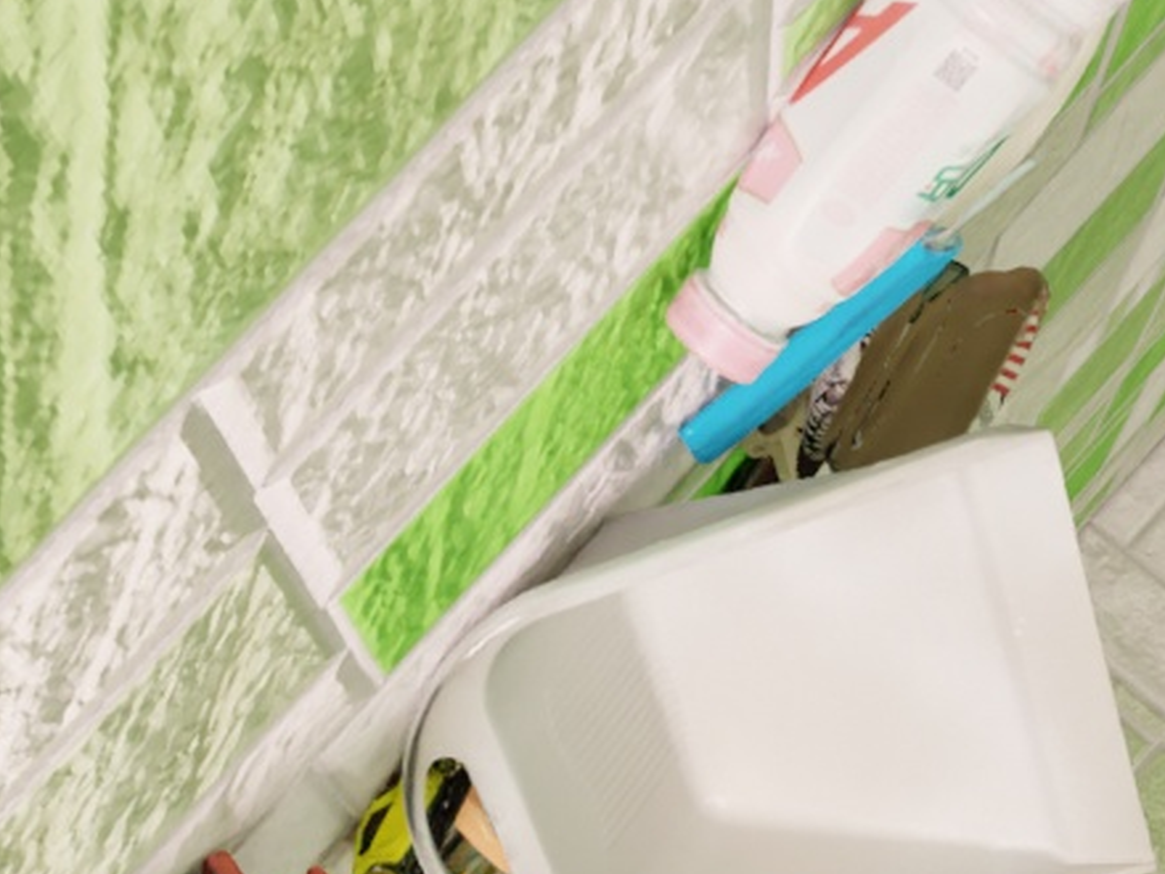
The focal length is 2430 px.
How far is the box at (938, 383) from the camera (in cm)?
105.2
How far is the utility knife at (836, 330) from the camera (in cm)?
97.1
